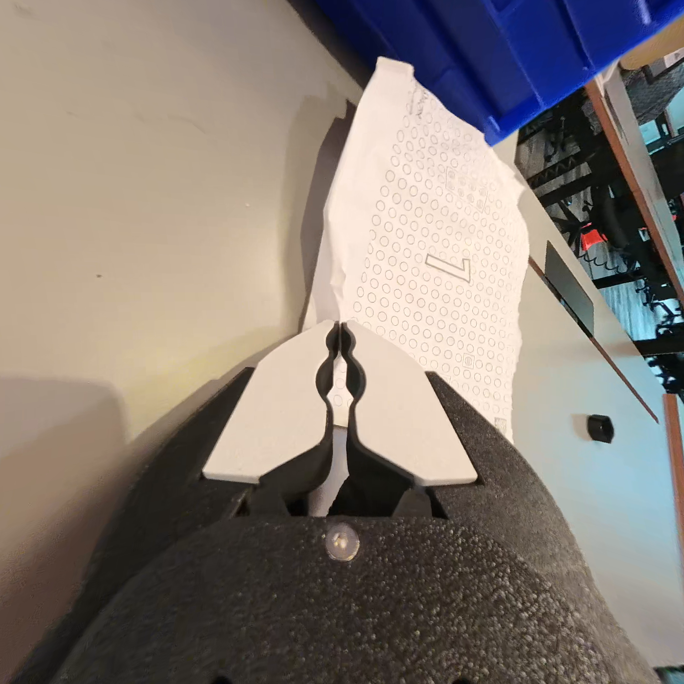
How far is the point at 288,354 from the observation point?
10.2 centimetres

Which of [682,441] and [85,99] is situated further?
[682,441]

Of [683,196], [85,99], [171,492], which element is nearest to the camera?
[171,492]

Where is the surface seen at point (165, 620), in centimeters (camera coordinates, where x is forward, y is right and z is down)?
(4.1, -2.5, 4.0)

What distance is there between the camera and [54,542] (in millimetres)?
91

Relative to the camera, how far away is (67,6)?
0.113 m

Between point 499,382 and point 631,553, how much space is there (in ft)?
2.242

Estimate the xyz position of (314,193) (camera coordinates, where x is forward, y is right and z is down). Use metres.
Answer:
(0.171, -0.016, -0.089)

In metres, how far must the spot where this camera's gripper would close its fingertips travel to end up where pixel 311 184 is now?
0.091

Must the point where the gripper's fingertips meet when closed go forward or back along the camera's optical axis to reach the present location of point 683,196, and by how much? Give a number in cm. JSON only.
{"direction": "forward", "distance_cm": 301.9}

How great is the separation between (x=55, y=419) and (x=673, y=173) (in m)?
3.846

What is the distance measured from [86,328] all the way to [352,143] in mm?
147

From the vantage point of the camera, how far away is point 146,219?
0.119 meters

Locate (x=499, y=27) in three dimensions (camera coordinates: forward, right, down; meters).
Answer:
(0.164, 0.090, -0.180)

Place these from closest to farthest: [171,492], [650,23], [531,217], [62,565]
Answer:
[171,492] → [62,565] → [650,23] → [531,217]

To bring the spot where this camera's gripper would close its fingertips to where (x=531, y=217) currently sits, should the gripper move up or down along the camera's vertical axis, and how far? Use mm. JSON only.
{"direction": "up", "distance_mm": 234}

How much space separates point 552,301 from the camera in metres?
0.550

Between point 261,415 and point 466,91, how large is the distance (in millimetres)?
250

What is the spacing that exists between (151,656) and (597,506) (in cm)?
70.9

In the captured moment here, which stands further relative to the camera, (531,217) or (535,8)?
(531,217)

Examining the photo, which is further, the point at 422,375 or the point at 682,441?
the point at 682,441

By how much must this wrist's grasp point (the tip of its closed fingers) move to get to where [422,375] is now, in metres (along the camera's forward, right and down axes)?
(-0.050, 0.027, 0.020)

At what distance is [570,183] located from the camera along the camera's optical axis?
6.042 ft

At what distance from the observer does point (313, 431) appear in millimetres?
74

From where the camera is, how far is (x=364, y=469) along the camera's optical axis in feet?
0.236

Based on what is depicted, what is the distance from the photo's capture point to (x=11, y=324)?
0.304 feet

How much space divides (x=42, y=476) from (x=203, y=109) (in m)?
0.165
